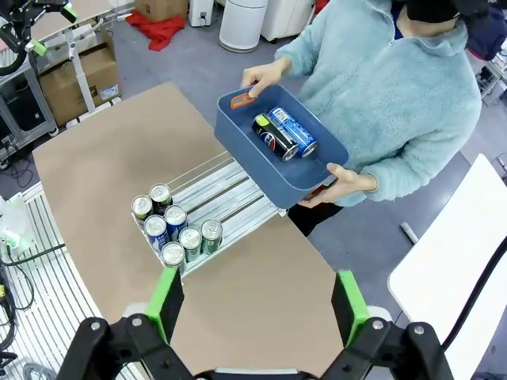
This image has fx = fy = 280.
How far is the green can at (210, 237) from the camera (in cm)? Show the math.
True size ≈ 4.5 cm
Edges: (202, 237), (222, 237)
Apparent size = 222 − 202 = 20 px
Depth = focal length × true size / apparent size = 280 × 4.5 / 20 = 63.0 cm
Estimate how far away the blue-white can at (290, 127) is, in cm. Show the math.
True size ≈ 13.7 cm
Edges: (275, 108), (311, 152)
Apparent size = √((311 − 275)² + (152 − 108)²) = 57 px
Depth = focal length × true size / apparent size = 280 × 13.7 / 57 = 67.3 cm
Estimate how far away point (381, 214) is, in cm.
202.7
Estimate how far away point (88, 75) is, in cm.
164.3
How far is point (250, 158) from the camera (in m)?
0.586
